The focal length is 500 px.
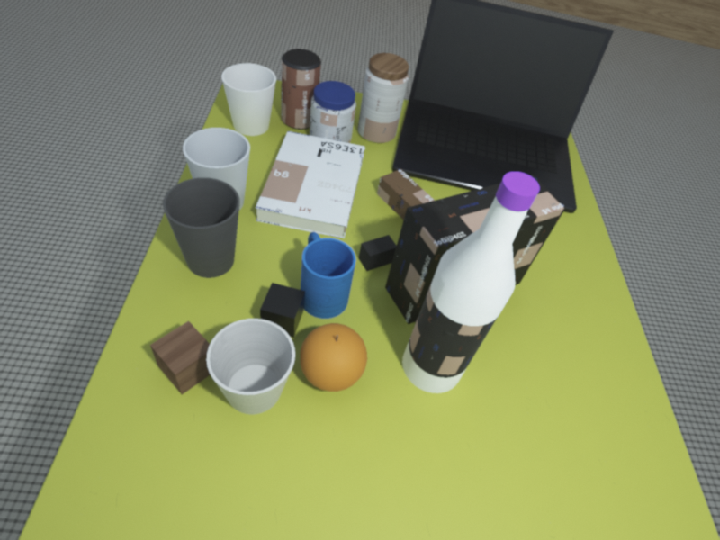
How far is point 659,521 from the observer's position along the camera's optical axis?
54.4cm

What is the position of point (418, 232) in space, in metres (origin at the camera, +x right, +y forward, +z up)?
(0.068, 0.574, 0.043)

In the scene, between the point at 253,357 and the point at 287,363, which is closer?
the point at 287,363

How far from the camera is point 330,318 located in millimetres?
657

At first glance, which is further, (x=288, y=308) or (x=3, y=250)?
(x=3, y=250)

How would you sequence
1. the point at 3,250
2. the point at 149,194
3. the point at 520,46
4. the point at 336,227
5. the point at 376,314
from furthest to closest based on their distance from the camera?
the point at 149,194 → the point at 3,250 → the point at 520,46 → the point at 336,227 → the point at 376,314

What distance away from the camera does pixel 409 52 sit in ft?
8.604

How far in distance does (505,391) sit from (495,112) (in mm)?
590

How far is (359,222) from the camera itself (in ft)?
2.551

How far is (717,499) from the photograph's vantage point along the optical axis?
4.247 ft

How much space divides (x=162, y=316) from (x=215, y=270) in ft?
0.289

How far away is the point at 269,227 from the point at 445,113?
459 millimetres

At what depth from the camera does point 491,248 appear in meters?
0.440

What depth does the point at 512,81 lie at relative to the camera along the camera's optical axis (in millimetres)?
944

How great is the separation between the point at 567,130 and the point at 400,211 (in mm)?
432

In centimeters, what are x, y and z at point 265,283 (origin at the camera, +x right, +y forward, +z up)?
(-12.8, 68.0, -1.8)

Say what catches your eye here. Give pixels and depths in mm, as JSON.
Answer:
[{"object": "cup", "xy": [219, 154], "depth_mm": 743}, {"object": "cube", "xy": [283, 307], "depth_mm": 606}, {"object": "block", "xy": [377, 252], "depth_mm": 697}]

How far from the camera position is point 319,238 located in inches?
25.32
